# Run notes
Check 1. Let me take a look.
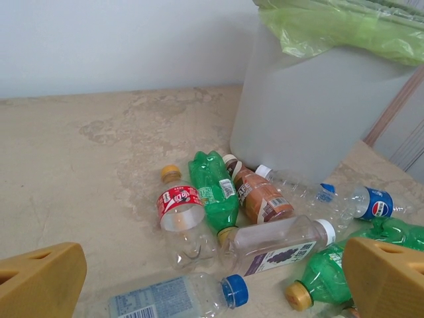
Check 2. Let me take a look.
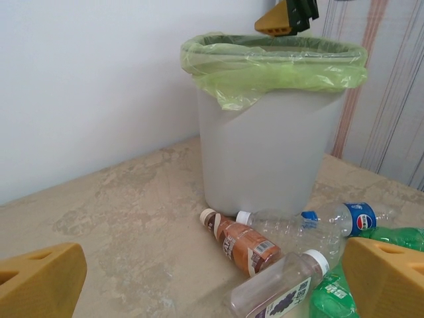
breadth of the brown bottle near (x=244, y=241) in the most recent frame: 5.5 centimetres
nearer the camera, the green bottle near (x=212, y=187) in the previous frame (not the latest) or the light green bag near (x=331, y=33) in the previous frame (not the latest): the light green bag
